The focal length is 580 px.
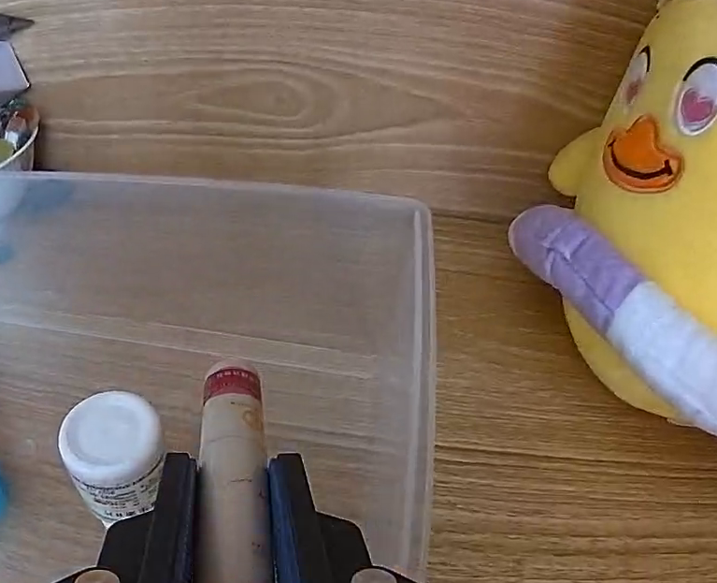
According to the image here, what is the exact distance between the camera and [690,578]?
174mm

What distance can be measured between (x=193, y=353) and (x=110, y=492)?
0.10 m

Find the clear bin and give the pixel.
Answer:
(423,366)

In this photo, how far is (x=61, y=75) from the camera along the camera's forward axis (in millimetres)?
285

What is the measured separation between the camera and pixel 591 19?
253 mm

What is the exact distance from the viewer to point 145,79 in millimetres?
289

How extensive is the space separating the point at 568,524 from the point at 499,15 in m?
0.23

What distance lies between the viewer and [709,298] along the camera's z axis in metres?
0.16

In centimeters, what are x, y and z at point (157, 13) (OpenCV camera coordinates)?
(-9.7, -14.8, 26.5)

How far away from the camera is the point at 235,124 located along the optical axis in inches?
12.01

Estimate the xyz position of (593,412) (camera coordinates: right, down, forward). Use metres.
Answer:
(0.103, 0.049, 0.231)

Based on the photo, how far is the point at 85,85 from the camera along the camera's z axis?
289 mm

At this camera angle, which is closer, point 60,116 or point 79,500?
point 79,500

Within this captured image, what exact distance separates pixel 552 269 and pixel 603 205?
3.4 centimetres

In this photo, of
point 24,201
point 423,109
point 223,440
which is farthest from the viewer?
point 423,109

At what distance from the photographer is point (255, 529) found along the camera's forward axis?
0.10m

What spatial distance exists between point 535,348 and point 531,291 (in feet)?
0.13

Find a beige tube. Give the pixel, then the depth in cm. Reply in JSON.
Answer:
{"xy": [234, 507], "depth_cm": 10.0}

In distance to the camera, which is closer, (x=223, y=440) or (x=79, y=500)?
(x=223, y=440)
